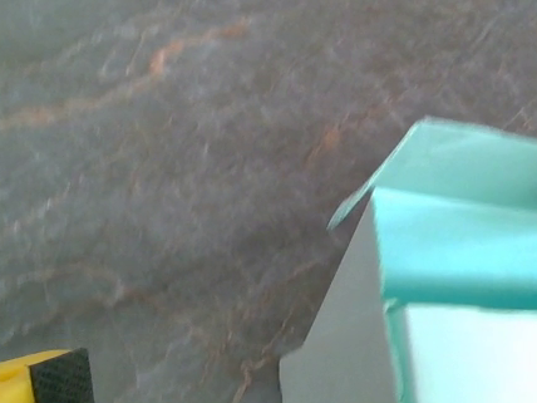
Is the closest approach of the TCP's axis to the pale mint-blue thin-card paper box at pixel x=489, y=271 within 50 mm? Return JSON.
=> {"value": false}
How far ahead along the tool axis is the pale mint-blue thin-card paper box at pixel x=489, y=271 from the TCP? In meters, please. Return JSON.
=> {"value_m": 0.119}
